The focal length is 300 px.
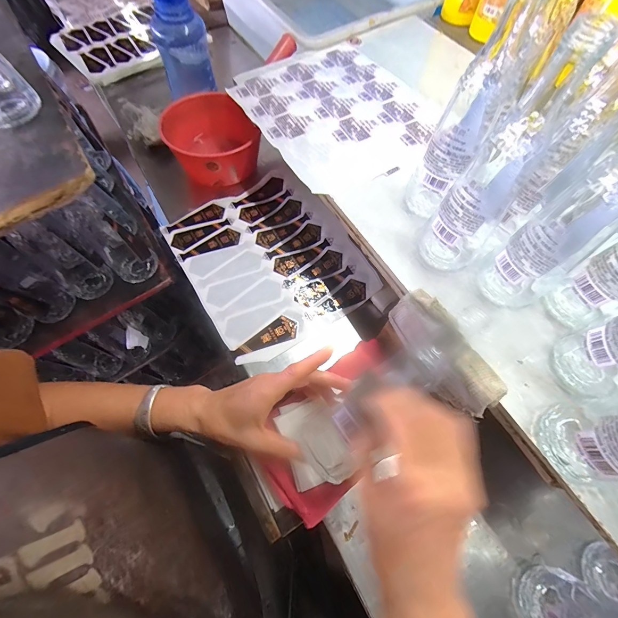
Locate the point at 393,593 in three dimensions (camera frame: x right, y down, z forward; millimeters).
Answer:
(50, 169, 179)

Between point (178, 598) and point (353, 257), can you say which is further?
point (353, 257)

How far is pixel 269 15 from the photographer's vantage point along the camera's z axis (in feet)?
2.47

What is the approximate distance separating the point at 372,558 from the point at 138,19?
1165mm

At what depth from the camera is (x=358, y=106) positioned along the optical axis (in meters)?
0.49

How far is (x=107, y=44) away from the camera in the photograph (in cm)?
71.9

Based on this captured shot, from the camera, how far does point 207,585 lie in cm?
24.1

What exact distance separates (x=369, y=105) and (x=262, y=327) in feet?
1.31

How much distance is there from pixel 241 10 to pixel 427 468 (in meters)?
1.08

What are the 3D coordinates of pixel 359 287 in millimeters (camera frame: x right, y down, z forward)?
(77, -33, 462)

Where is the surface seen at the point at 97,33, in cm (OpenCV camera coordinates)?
(-49.4, -64.3, 69.8)

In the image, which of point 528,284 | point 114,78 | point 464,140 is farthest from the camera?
point 114,78

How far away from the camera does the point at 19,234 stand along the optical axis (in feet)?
1.23

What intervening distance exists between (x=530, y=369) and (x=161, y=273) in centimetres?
54.3

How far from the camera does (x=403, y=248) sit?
366 mm

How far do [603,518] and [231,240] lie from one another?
1.757 ft

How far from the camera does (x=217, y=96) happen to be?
1.813ft

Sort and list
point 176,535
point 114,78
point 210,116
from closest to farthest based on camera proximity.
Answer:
point 176,535
point 210,116
point 114,78

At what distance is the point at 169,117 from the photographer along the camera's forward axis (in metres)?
0.54

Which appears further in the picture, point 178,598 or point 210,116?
point 210,116

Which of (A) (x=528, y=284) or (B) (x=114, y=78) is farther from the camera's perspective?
(B) (x=114, y=78)

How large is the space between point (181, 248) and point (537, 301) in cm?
49.2

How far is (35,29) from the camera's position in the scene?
143.2 cm
